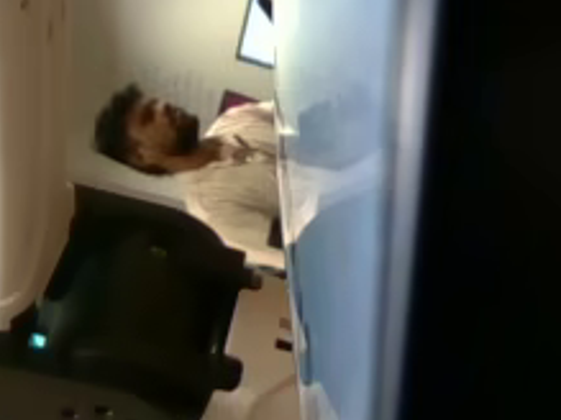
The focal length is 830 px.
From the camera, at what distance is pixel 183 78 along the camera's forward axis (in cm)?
377.4

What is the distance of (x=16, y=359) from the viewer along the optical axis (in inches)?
12.35

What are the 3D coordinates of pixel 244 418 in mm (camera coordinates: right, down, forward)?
(-12, 81, 329)

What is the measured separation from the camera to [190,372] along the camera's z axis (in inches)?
12.81

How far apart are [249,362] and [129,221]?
77 millimetres

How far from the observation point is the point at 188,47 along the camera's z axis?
374.2 centimetres

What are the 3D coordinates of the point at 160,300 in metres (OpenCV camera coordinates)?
(-0.045, 0.035, 0.337)

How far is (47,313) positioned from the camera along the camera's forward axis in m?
0.326

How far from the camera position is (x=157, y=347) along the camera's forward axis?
12.83 inches

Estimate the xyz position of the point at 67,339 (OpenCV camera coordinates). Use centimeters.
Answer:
(-7.5, 4.7, 32.0)

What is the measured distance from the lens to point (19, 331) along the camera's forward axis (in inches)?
12.56

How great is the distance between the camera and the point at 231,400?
0.328m

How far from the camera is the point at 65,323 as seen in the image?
0.324m
